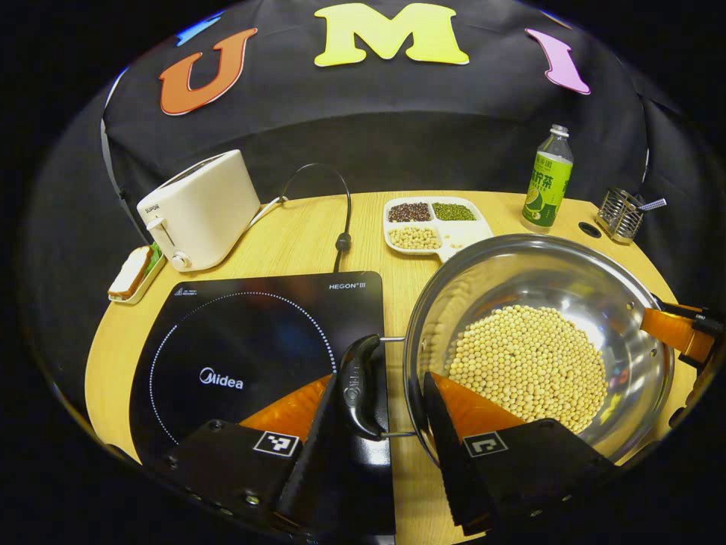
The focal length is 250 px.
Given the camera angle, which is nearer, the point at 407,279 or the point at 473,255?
the point at 473,255

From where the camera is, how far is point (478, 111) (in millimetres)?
371

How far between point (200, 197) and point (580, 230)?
0.592 m

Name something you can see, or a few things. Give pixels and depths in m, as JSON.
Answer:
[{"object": "white toaster", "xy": [197, 207], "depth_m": 0.262}, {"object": "counter", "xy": [301, 235], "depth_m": 0.349}, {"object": "induction cooktop", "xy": [239, 356], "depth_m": 0.167}]

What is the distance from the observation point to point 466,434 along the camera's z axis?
0.070 metres

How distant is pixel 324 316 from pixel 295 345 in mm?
37

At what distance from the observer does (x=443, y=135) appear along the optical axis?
0.424m

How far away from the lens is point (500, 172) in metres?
0.478

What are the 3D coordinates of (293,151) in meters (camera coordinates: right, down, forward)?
(-0.159, -0.301, 0.456)

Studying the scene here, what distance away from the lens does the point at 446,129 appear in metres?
0.413

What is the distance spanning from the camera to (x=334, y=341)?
6.84 inches

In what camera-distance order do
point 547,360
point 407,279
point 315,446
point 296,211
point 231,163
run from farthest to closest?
point 296,211 → point 231,163 → point 407,279 → point 547,360 → point 315,446

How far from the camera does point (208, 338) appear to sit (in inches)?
7.09

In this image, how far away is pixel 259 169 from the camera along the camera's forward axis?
0.479 meters

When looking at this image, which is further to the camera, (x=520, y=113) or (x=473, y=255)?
(x=520, y=113)

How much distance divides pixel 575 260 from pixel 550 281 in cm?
3.8

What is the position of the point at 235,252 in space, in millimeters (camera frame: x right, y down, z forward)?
(-201, -36, 343)

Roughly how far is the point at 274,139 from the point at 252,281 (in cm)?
40.5
